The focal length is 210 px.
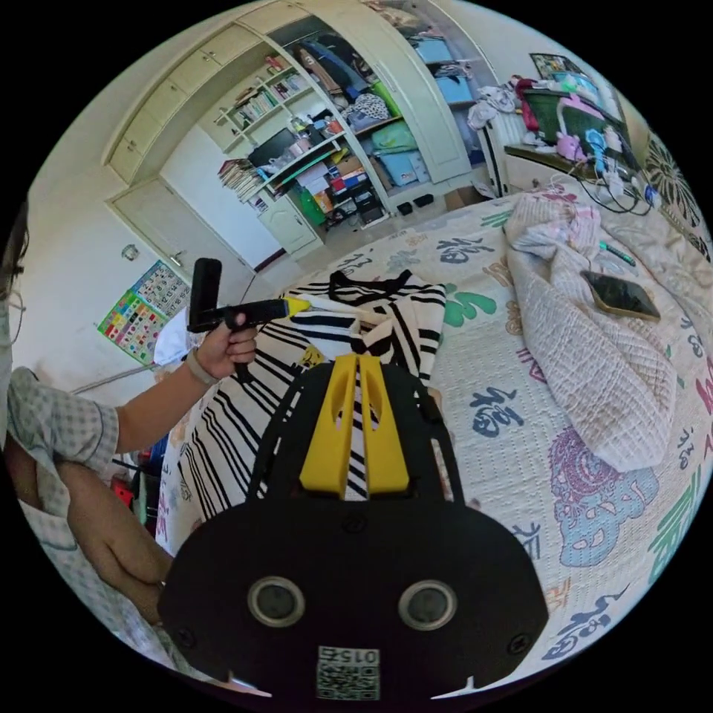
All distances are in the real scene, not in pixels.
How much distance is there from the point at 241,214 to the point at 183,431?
2.30 meters

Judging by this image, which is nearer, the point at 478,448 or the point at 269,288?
the point at 478,448

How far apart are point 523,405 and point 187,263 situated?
2457mm

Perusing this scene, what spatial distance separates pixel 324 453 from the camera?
0.07m

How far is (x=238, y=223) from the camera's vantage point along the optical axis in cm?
178.7

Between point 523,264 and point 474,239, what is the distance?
0.16m

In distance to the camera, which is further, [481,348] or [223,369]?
[223,369]

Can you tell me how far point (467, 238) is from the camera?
0.32m

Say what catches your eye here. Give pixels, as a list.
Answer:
- phone [621,295]
- crumpled pale blanket [587,349]

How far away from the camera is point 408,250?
377 mm

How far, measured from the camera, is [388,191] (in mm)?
1372

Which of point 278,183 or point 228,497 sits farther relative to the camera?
point 278,183

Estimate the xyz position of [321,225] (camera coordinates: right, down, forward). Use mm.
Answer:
(-348, -1307, 1738)

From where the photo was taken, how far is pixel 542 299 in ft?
0.51

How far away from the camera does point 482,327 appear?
0.23 metres

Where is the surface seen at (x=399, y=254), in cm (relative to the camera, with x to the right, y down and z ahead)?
(8.3, -21.6, 38.2)

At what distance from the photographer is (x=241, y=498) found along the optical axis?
0.24 m

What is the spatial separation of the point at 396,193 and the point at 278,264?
4.674ft
